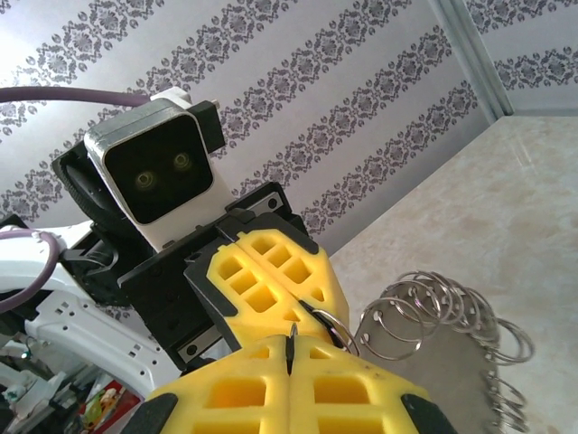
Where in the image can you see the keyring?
(420, 339)

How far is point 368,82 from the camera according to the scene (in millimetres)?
737

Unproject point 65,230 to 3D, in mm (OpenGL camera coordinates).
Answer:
(-217, -9, -342)

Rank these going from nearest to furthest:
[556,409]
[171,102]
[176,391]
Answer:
[176,391], [171,102], [556,409]

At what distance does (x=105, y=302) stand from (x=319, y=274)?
0.23 metres

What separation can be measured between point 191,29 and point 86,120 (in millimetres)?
255

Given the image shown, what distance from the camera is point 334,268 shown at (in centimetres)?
72.5

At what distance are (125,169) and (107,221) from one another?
113 mm

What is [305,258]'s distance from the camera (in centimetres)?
15.0

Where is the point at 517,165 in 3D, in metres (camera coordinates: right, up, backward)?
(0.391, 0.096, -0.604)

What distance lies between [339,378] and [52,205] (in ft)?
2.51

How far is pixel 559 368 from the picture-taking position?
336 mm

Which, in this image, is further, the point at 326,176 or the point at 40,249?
the point at 326,176

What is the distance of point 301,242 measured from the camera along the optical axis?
0.516ft

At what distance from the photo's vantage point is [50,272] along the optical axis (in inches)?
12.32

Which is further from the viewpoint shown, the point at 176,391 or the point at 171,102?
the point at 171,102

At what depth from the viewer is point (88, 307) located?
0.45 meters

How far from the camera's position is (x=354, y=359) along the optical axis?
0.08m
